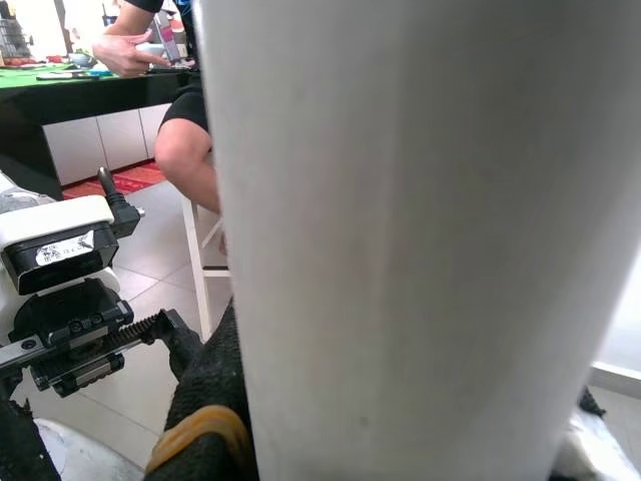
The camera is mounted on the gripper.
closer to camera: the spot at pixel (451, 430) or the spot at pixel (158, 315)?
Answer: the spot at pixel (451, 430)
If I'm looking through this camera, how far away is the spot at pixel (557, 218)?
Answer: 0.048 m
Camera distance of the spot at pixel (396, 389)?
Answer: 0.059 m
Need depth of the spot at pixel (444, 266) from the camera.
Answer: 0.050 m
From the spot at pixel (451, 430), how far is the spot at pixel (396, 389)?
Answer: 0.012 m
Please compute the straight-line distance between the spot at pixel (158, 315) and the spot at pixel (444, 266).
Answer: 0.211 m
